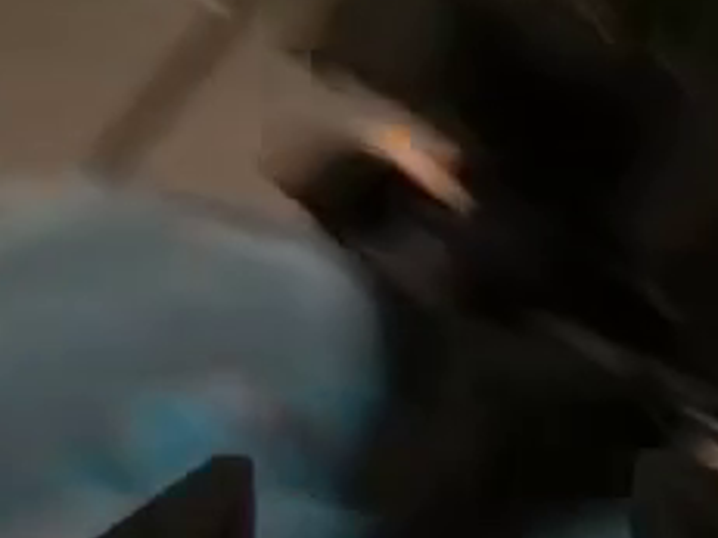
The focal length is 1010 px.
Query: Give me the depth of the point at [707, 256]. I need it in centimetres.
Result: 16.6 cm
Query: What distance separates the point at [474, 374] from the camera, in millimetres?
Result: 181 mm
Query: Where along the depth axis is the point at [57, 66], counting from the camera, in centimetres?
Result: 259.8 cm
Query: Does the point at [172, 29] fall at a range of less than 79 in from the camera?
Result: no
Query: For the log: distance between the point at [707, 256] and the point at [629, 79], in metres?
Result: 0.034 m
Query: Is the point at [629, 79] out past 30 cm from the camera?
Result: no
